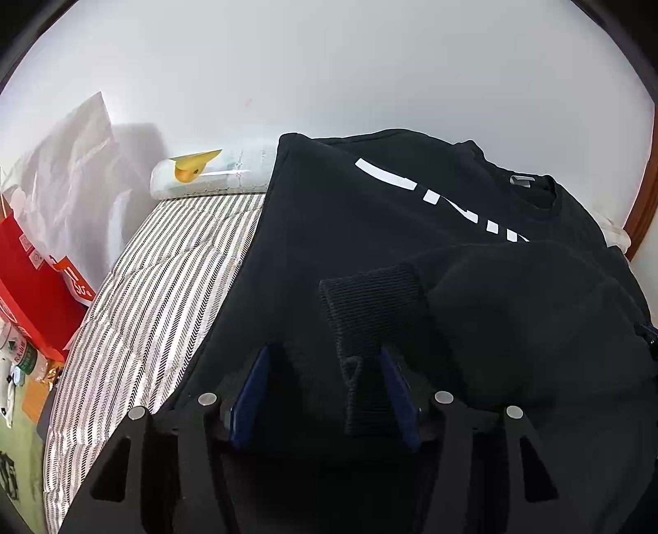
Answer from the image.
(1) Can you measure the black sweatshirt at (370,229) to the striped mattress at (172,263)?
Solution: Approximately 16.0cm.
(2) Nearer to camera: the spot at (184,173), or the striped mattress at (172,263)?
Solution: The striped mattress at (172,263).
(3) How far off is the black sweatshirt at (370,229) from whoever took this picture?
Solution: Approximately 17.5cm.
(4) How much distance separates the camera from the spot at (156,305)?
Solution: Approximately 15.2cm.
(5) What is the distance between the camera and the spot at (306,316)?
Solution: Approximately 13.0cm.
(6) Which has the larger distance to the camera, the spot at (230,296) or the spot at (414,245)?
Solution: The spot at (414,245).
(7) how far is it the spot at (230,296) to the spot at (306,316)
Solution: Approximately 4.4cm.
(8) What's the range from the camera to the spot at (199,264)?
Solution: Approximately 18.1cm.
